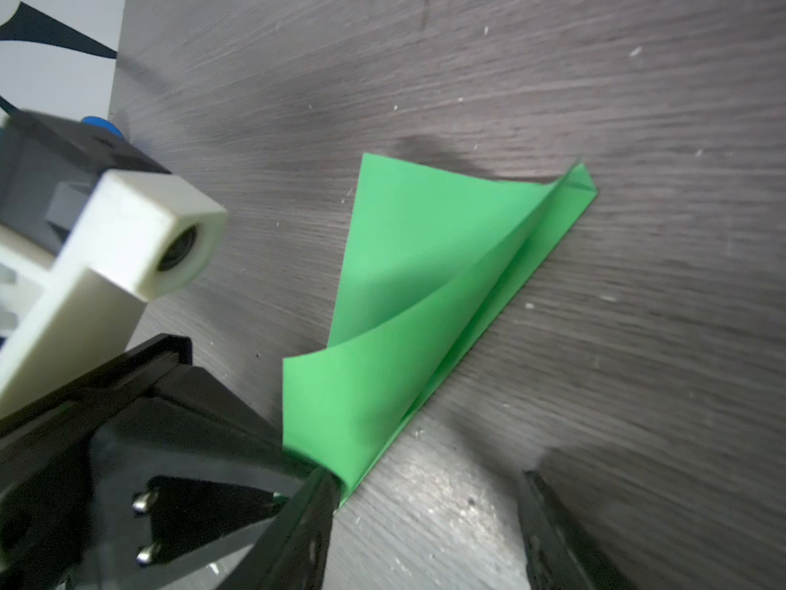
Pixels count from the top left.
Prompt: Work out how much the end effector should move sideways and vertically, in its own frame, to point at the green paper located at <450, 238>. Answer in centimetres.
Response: 1 cm to the right, 5 cm up

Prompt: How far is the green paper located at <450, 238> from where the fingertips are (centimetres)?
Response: 8 cm

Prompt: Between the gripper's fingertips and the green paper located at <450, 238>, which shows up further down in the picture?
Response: the gripper's fingertips

